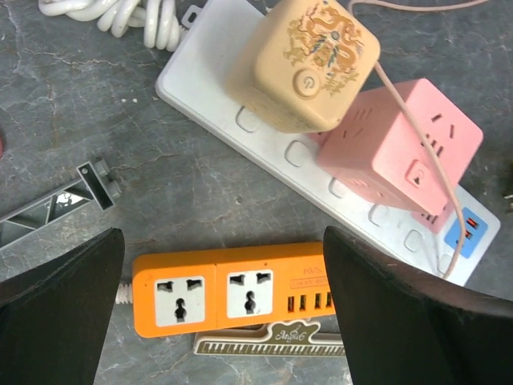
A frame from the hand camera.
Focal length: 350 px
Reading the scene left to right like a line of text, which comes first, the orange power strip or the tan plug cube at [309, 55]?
the orange power strip
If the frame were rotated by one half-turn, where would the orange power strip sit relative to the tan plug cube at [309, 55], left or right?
right
